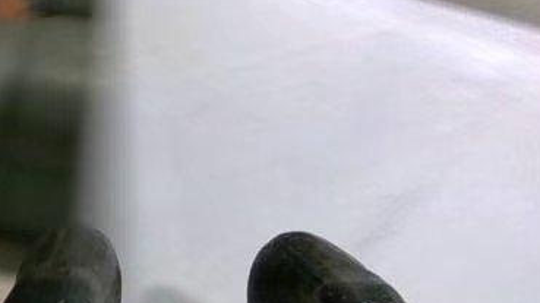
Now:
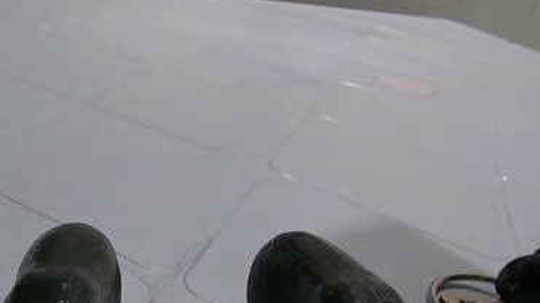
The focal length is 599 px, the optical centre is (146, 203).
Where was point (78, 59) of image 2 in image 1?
[253, 21]
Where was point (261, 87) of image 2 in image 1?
[428, 78]
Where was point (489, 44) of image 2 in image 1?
out of view
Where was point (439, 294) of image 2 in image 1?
out of view
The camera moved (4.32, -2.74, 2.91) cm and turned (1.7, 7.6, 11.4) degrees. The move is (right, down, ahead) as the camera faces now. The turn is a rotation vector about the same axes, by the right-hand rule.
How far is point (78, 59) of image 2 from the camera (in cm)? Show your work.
Match in image 1: (253, 21)
Lens distortion: small
Without the rotation = (253, 21) rotated by (-1.7, -7.6, -11.4) degrees = (137, 33)
Parallax in x = 137 - 78 = 59 px
Pixels from centre = 137 - 146 = -9 px
Depth = (focal length * move right - pixels from centre * move ahead) / parallax = (599 * 4.32 - (-9) * 2.91) / 59 = (2587.68 - (-26.19)) / 59 = 2613.87 / 59 = 44.3 cm
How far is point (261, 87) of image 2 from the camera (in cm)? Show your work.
Match in image 1: (428, 78)
Lens distortion: small
Without the rotation = (428, 78) rotated by (-1.7, -7.6, -11.4) degrees = (309, 59)
Parallax in x = 309 - 261 = 48 px
Pixels from centre = 309 - 146 = 163 px
Depth = (focal length * move right - pixels from centre * move ahead) / parallax = (599 * 4.32 - 163 * 2.91) / 48 = (2587.68 - 474.33) / 48 = 2113.35 / 48 = 44.0 cm
